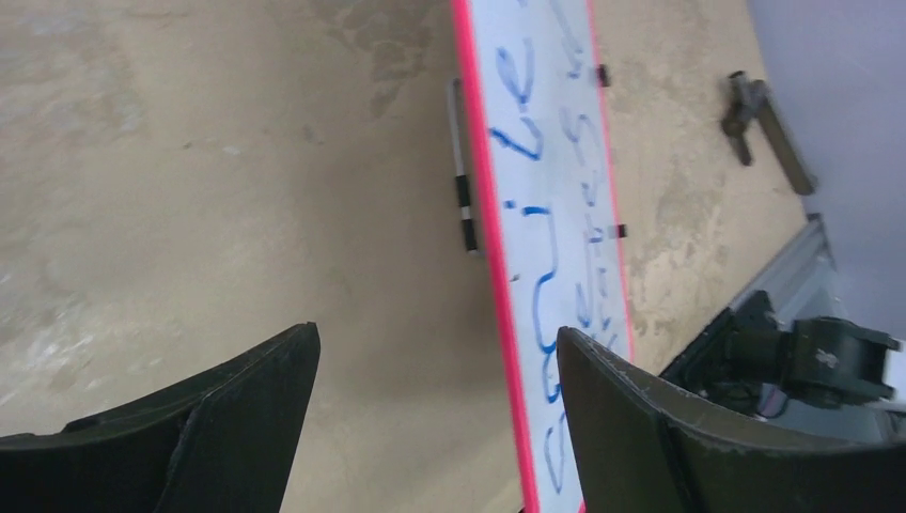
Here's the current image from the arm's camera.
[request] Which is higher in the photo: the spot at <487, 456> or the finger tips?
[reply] The finger tips
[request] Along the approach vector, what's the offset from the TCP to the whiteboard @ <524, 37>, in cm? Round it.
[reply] 16 cm
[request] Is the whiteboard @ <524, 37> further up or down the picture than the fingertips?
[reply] Up
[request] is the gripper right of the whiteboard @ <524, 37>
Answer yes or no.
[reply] No
